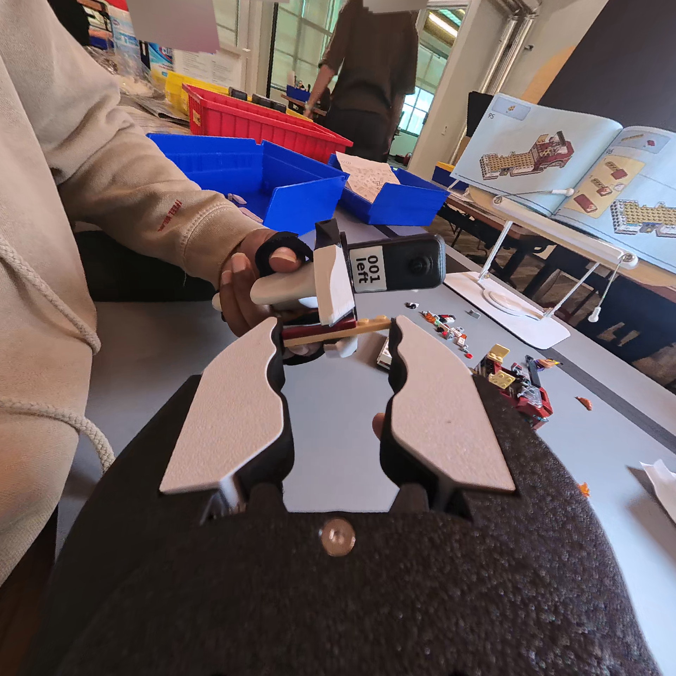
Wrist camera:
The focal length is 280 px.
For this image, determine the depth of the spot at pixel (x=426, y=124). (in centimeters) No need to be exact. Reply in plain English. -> About 437 cm.
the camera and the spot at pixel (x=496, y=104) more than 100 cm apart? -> no
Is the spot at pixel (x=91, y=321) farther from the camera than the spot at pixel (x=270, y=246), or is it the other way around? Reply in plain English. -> That would be the spot at pixel (x=91, y=321).
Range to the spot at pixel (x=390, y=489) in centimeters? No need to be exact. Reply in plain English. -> Its depth is about 22 cm.
